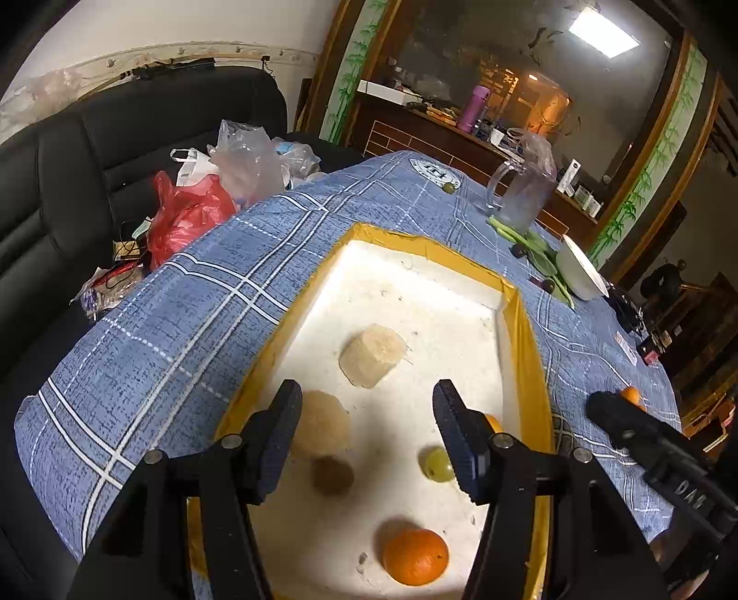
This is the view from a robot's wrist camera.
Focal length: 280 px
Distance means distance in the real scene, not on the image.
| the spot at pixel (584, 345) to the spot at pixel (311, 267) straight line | 38 centimetres |
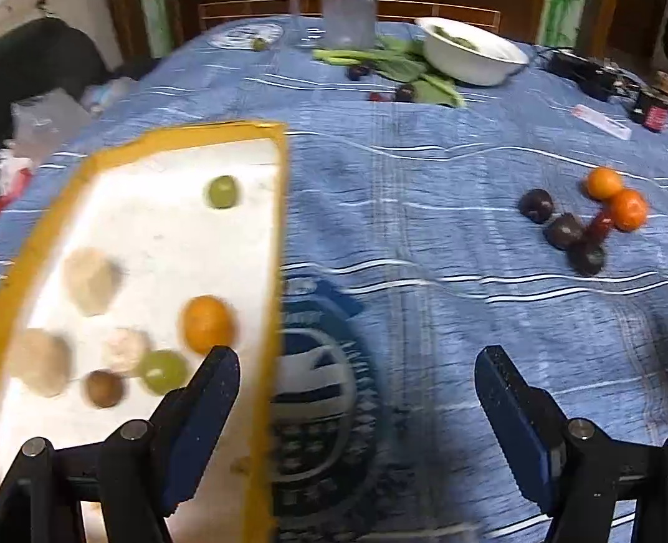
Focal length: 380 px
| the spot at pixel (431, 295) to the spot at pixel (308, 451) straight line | 11 centimetres |
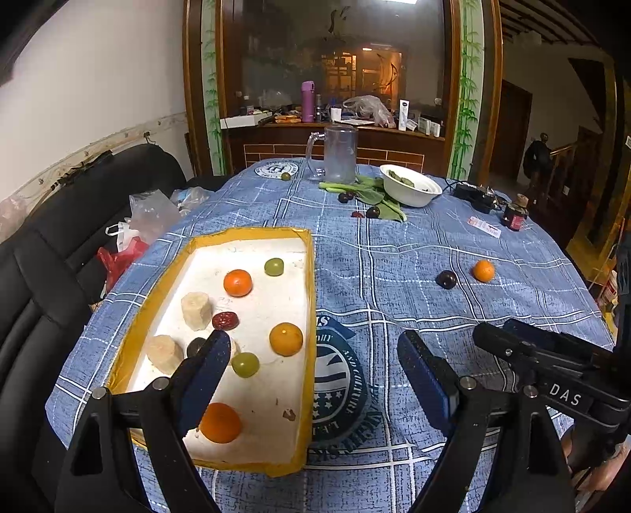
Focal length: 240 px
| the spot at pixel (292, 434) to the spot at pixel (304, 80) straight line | 149 centimetres |
